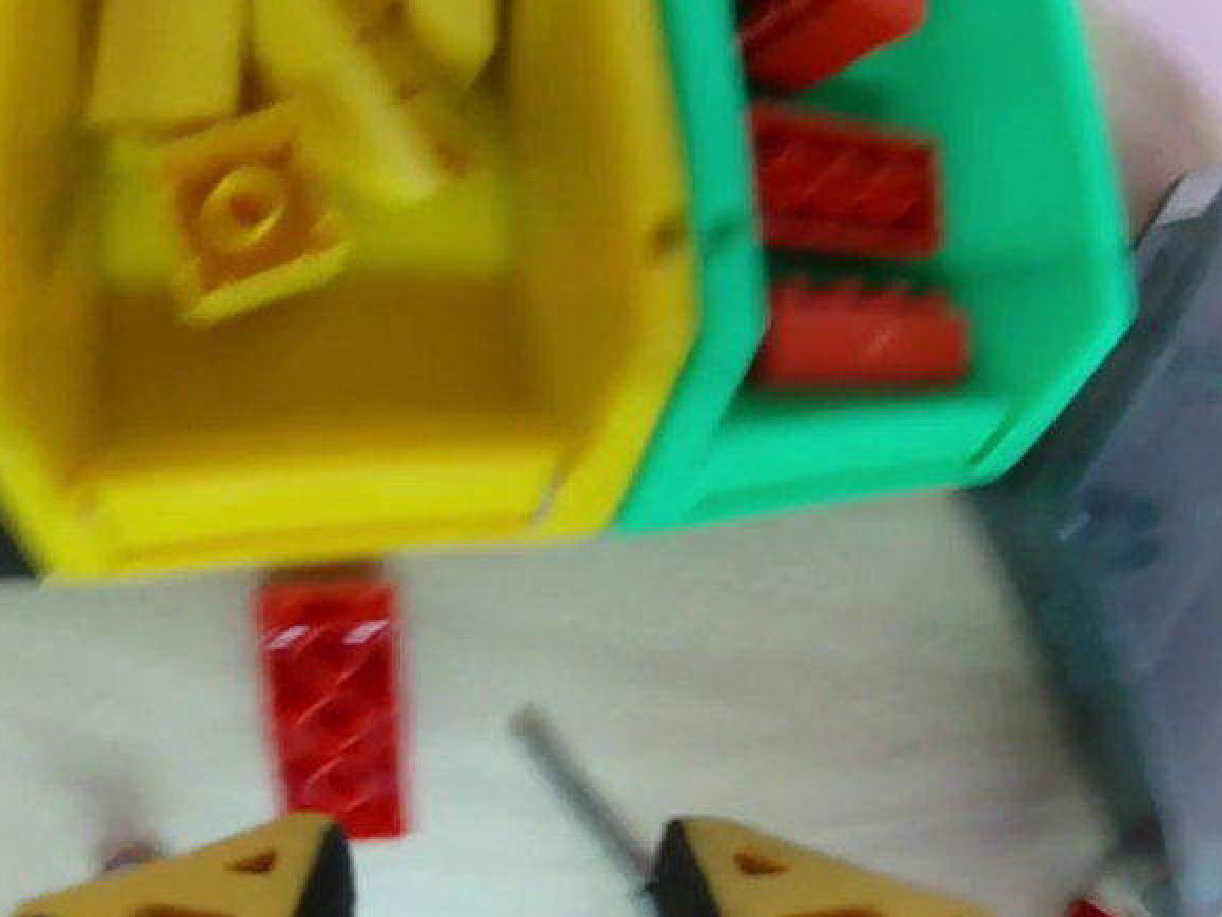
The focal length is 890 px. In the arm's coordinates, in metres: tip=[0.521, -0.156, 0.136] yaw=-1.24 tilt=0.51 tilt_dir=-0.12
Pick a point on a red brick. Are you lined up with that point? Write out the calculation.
Red brick: at (333, 705)
Going straight down, the gripper lands at: (395, 630)
Error right in the picture ≈ -0.015 m
Error up in the picture ≈ -0.018 m
Picture right, in the arm's axes = (cos(yaw), sin(yaw)) = (cos(-1.24), sin(-1.24)) = (0.325, -0.946)
Picture up, in the arm's axes = (-sin(yaw), cos(yaw)) = (0.946, 0.325)
Move = error right × picture right + error up × picture up = -0.015 × (0.325, -0.946) + (-0.018) × (0.946, 0.325) = (-0.022, 0.008) m
New position = tip + move = (0.521, -0.156) + (-0.022, 0.008) = (0.499, -0.148) m
Distance to move = √((-0.022)² + 0.008²) = 0.023 m
Lined up (within 0.02 m)? 0.023 ≥ 0.02, so no
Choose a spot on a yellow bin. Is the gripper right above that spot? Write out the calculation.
Yellow bin: at (302, 490)
Going straight down, the gripper lands at: (395, 630)
Error right in the picture ≈ -0.021 m
Error up in the picture ≈ 0.032 m
Picture right, in the arm's axes = (cos(yaw), sin(yaw)) = (cos(-1.24), sin(-1.24)) = (0.325, -0.946)
Picture up, in the arm's axes = (-sin(yaw), cos(yaw)) = (0.946, 0.325)
Move = error right × picture right + error up × picture up = -0.021 × (0.325, -0.946) + 0.032 × (0.946, 0.325) = (0.023, 0.030) m
New position = tip + move = (0.521, -0.156) + (0.023, 0.030) = (0.544, -0.126) m
Distance to move = √(0.023² + 0.030²) = 0.038 m
Lined up (within 0.02 m)? 0.038 ≥ 0.02, so no
